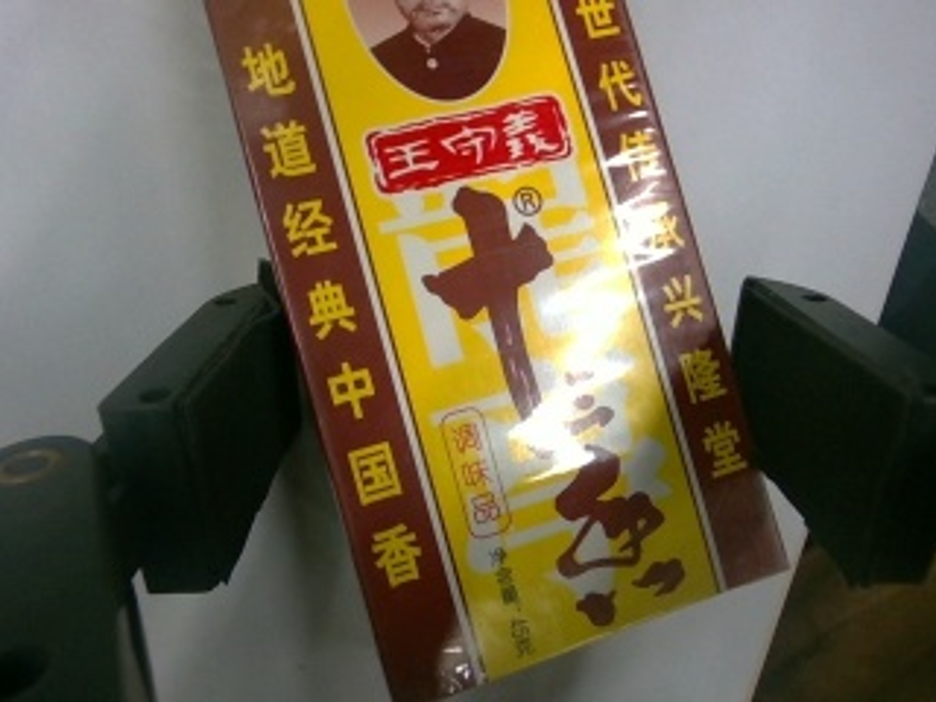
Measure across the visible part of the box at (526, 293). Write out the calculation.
Real size ≈ 5.7 cm
Edge pixels: (302, 354), (694, 248)
Size in pixels = √((694 − 302)² + (354 − 248)²) = 406 px
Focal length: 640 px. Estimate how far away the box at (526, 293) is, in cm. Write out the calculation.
Depth = focal length × real size ÷ size in pixels = 640 × 5.7 ÷ 406 = 9.0 cm
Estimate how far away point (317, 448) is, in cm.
10.3
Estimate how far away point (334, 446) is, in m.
0.080
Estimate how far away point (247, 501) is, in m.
0.075
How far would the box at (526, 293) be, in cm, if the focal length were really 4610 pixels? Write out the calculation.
Depth = focal length × real size ÷ size in pixels = 4610 × 5.7 ÷ 406 = 64.7 cm
